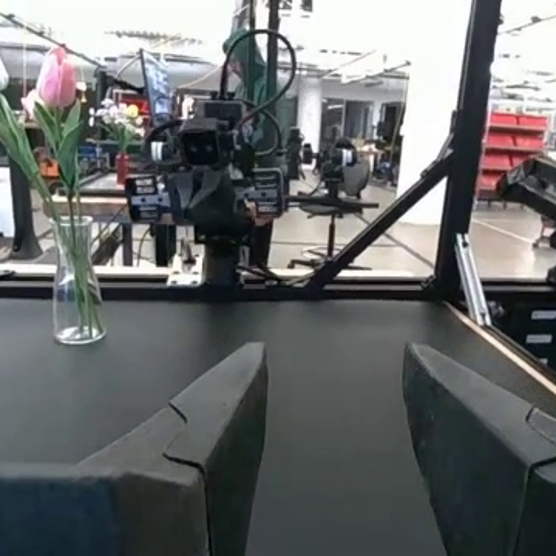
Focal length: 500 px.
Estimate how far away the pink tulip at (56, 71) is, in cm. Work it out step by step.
Physical size ≈ 4.9 cm
Edge pixels: (56, 48), (56, 107)
Size in pixels = 107 - 48 = 59 px
Depth = focal length · physical size / size in pixels = 500 · 4.9 / 59 = 41.5 cm
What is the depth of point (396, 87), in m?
4.319
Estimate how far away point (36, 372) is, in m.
0.522
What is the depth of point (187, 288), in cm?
76.6
